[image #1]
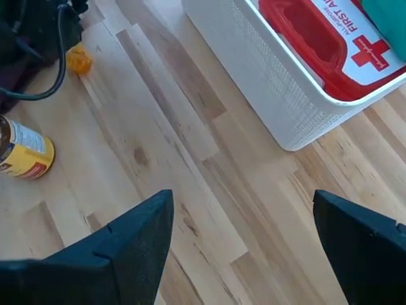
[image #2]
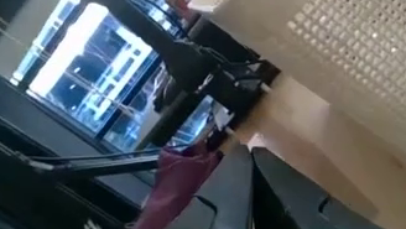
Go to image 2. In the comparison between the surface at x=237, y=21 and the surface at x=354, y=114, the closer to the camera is the surface at x=237, y=21.
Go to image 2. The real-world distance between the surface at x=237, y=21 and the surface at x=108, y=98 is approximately 157.5 inches.
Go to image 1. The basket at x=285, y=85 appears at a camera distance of 10.1 inches.
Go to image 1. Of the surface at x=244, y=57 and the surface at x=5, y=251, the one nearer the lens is the surface at x=244, y=57.
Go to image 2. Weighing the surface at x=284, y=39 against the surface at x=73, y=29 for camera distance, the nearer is the surface at x=284, y=39.
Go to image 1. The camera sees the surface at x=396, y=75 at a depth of 13.3 inches.
